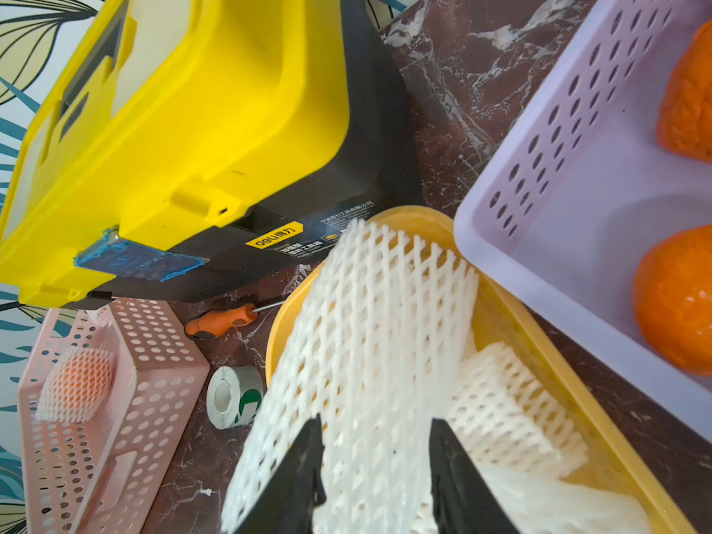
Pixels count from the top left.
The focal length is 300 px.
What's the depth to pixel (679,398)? about 8.7 cm
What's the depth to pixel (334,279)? about 15.8 cm
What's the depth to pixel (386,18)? about 33.3 cm
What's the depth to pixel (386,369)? about 14.1 cm
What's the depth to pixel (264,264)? about 28.6 cm
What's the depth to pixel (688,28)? about 16.0 cm
